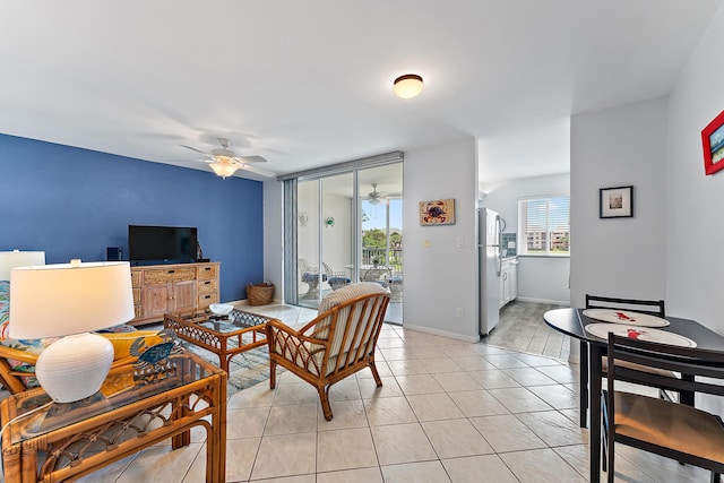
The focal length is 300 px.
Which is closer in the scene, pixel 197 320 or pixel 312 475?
pixel 312 475

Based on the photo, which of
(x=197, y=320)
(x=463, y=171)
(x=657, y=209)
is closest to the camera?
(x=657, y=209)

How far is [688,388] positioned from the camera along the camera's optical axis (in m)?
1.16

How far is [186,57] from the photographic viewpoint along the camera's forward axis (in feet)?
6.66

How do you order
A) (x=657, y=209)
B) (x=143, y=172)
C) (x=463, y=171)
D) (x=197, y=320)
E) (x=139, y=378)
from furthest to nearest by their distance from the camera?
(x=143, y=172)
(x=463, y=171)
(x=197, y=320)
(x=657, y=209)
(x=139, y=378)

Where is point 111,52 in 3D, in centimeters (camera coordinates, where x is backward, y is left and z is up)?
(-197, 166, 125)

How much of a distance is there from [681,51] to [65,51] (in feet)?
13.4

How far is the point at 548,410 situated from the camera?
2145 mm

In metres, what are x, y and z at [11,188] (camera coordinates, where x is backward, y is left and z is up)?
(-3.50, 4.11, 0.62)

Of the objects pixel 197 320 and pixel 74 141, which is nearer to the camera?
pixel 197 320

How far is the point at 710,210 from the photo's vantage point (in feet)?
5.78

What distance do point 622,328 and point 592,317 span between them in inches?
8.9

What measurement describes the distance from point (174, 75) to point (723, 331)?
379 cm

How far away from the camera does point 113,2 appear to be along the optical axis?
5.15 ft

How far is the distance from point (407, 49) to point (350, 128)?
1444 mm

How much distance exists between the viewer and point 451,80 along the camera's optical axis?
7.63ft

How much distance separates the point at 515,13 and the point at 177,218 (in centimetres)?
511

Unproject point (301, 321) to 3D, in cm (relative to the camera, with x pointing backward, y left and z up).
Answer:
(-444, 90, -120)

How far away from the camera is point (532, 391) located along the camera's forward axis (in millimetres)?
2406

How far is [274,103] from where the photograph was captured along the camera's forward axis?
2711 mm

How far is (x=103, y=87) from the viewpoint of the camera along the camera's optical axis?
2.41m

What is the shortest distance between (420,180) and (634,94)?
2200 millimetres

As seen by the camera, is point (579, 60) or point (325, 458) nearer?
point (325, 458)
